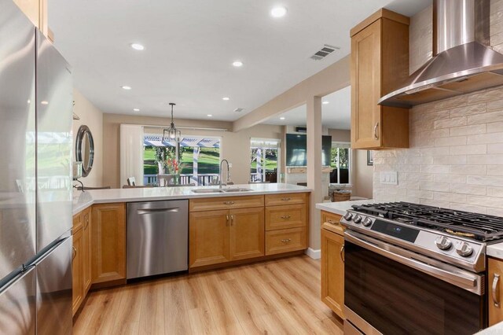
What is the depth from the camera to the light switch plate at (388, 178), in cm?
216.2
